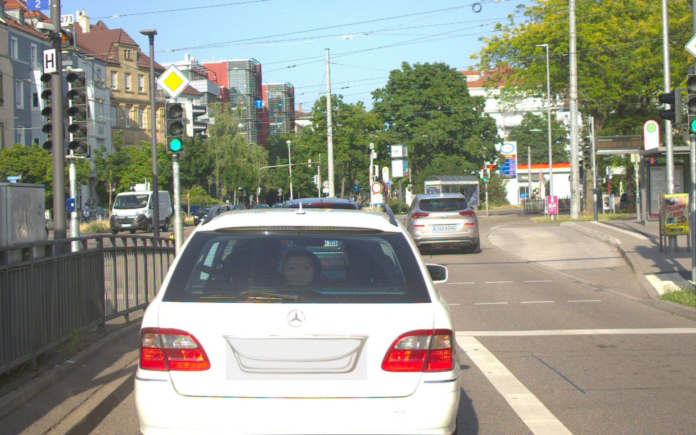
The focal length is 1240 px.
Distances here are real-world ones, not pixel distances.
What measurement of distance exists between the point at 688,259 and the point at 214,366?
65.3 feet

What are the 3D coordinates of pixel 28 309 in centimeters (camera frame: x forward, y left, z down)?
(910, 232, 70)

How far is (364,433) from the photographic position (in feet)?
19.4

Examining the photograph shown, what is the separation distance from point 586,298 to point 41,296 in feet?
36.6

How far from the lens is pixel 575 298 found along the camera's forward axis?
1885 centimetres

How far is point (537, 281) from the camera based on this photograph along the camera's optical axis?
22250 mm

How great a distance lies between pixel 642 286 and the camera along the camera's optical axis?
20478 millimetres

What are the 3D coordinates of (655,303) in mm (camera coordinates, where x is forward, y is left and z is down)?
(17704, -4414, 1278)

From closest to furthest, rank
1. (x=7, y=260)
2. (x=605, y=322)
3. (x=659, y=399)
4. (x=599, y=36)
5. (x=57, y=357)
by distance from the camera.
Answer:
(x=7, y=260) → (x=659, y=399) → (x=57, y=357) → (x=605, y=322) → (x=599, y=36)

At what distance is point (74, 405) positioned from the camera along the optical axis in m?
8.62

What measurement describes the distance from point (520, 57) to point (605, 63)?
15.4 feet

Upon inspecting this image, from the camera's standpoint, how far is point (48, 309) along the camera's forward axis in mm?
9716

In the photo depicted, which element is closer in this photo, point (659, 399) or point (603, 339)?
point (659, 399)

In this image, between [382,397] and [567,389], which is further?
[567,389]

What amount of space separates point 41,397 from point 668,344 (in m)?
7.00

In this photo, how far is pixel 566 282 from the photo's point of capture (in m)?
22.0

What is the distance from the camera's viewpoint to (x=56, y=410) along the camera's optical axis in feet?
27.3

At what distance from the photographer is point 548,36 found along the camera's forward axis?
65.1m

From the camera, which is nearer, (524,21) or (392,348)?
(392,348)

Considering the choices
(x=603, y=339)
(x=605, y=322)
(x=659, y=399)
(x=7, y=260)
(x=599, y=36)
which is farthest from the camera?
(x=599, y=36)

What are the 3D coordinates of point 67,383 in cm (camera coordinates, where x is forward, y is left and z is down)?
(941, 211, 128)

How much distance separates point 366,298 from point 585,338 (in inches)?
282

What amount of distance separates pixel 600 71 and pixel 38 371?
194ft
